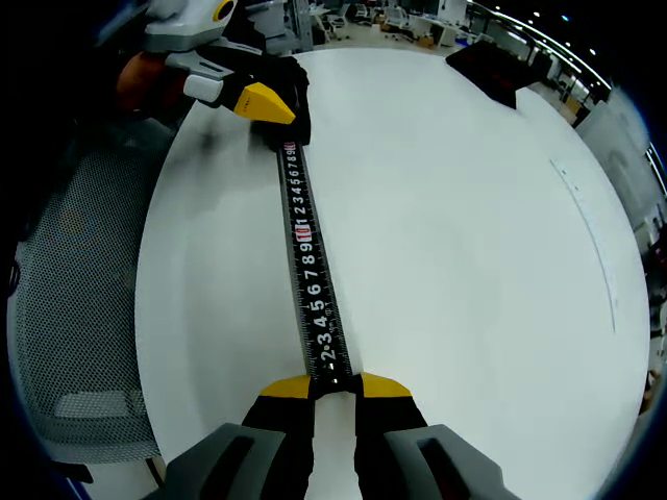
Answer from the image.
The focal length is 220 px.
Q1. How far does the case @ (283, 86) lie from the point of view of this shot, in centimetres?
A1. 14.9

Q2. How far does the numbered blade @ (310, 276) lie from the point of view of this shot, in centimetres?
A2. 13.0

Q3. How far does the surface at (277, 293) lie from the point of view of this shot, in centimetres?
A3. 14.4

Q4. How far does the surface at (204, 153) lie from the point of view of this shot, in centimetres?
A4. 20.6

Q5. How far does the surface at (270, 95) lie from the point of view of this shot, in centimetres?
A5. 13.4

